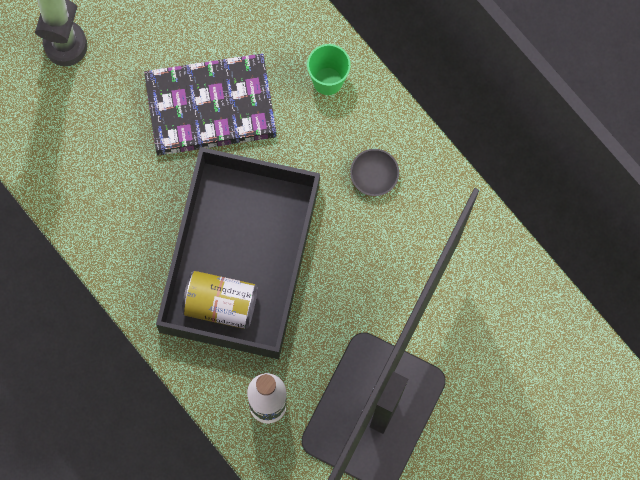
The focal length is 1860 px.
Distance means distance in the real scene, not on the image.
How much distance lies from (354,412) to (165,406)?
73.2cm

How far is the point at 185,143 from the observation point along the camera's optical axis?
3.053m

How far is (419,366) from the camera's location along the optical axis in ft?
9.845

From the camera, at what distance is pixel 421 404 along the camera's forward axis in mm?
2987

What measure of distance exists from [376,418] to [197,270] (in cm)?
41.1

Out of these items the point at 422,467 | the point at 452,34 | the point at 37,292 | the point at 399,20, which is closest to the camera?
the point at 422,467

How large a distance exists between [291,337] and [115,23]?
2.015ft

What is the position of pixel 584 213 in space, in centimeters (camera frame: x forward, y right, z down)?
(326.6, 46.6, -4.7)

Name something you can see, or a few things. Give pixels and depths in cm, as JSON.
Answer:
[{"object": "bowl", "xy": [374, 172], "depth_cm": 307.8}, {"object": "monitor", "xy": [357, 382], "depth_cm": 299.4}]

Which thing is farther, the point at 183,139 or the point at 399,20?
the point at 399,20

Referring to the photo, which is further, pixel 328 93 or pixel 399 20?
pixel 399 20

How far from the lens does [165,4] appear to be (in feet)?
10.308

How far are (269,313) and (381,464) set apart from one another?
0.305 meters

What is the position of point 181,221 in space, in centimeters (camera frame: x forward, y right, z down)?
(298.2, -22.3, -3.0)

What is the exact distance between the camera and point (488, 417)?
2.994 metres

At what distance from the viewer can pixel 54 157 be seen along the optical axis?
3080 millimetres

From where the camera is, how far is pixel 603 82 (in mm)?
3779

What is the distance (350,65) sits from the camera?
3030mm
